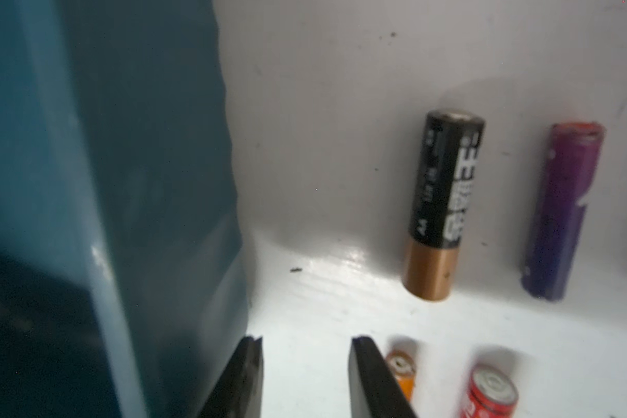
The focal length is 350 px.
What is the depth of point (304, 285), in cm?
12.0
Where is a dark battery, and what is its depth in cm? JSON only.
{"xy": [453, 130], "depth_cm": 8.1}
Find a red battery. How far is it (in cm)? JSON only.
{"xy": [491, 402], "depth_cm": 10.1}
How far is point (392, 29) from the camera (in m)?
0.090
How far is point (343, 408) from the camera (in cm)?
13.1
